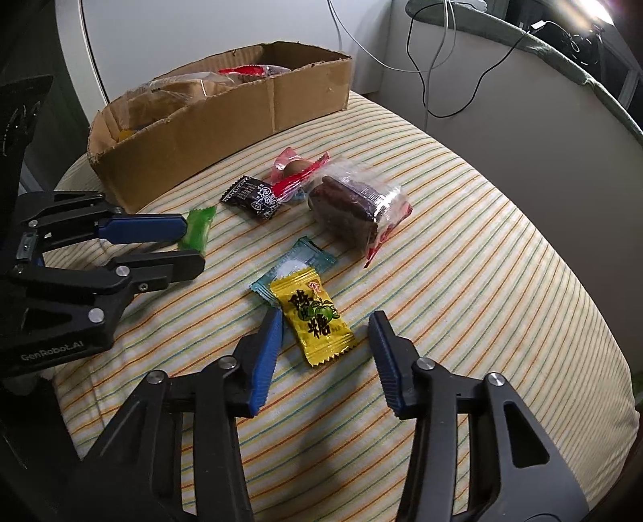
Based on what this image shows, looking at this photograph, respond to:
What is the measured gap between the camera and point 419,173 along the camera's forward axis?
18.9cm

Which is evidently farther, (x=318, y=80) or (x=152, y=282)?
(x=318, y=80)

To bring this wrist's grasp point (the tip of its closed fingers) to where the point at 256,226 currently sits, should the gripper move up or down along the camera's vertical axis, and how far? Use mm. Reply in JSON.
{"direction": "up", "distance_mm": 54}

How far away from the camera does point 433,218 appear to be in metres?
0.17

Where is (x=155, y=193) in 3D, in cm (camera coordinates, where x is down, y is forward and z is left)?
(-4.9, 16.3, 13.5)

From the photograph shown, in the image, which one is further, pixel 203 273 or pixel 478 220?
pixel 478 220

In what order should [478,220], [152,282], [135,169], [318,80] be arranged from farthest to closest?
[318,80] > [478,220] > [135,169] > [152,282]

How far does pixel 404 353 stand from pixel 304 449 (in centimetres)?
6.9

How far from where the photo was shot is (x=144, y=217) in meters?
0.12

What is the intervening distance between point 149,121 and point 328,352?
0.695 feet

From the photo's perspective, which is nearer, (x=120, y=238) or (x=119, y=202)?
(x=120, y=238)

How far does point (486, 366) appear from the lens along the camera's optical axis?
0.364ft

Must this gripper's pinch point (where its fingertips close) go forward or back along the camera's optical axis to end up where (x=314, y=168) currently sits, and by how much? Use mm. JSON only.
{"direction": "forward", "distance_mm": 22}

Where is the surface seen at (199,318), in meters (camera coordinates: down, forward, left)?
(0.036, 0.122, 0.068)

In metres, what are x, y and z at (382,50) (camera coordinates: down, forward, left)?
(-0.523, 0.463, -0.154)

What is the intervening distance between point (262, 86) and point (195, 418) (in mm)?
206

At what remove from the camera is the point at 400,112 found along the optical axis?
1.852ft

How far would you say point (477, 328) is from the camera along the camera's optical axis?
124 mm

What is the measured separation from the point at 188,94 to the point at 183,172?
6.4cm

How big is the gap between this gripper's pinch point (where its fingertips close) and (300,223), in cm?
6.6

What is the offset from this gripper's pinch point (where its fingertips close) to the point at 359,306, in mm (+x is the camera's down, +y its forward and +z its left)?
(-8, 2, -19)

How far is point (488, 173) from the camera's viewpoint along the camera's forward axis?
18.17 inches

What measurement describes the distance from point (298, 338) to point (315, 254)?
50 mm

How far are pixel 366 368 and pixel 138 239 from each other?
152mm

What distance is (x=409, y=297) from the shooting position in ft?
0.44

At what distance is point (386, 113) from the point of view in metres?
0.25

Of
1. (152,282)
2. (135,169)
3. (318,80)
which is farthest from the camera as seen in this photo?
(318,80)
